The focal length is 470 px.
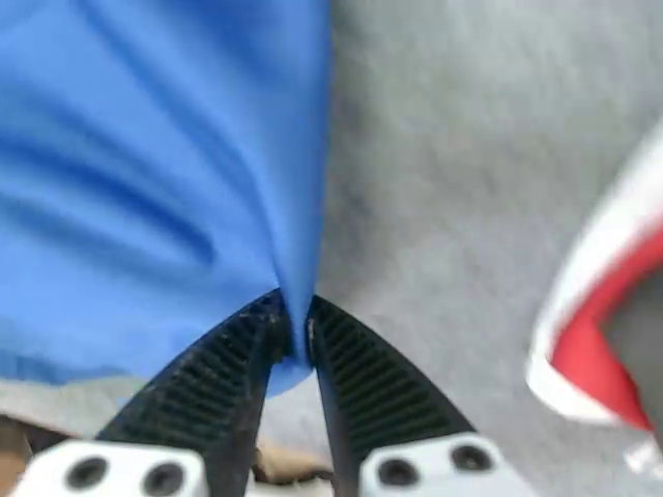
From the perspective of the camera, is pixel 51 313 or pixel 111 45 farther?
pixel 51 313

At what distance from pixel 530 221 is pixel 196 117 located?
0.115 metres

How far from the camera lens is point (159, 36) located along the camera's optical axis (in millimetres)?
127

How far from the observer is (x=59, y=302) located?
191 mm

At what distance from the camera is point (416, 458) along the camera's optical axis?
75 mm

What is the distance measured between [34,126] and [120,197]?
0.033 meters

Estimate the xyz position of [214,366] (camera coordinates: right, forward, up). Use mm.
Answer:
(-24, 101, -26)

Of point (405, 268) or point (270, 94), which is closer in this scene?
point (270, 94)

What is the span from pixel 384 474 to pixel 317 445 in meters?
0.201

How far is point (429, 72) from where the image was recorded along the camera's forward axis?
0.446 feet

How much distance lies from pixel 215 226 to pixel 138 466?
10.4 centimetres

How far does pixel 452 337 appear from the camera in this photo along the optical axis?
200mm

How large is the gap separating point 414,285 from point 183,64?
0.113 metres

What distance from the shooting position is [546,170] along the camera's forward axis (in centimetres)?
15.1

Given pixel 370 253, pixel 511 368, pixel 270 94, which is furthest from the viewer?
pixel 511 368

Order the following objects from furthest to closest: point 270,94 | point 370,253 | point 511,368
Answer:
1. point 511,368
2. point 370,253
3. point 270,94

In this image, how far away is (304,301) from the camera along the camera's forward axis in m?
0.133

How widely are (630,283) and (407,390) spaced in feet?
0.306

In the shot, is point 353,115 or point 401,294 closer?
point 353,115

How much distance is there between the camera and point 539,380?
187 mm

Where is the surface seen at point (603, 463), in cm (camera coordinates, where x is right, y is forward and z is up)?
(14.8, 24.9, -11.6)

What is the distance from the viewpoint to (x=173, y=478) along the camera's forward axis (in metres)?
0.074

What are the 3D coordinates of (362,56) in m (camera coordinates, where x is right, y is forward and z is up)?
(0.011, 0.135, 0.054)
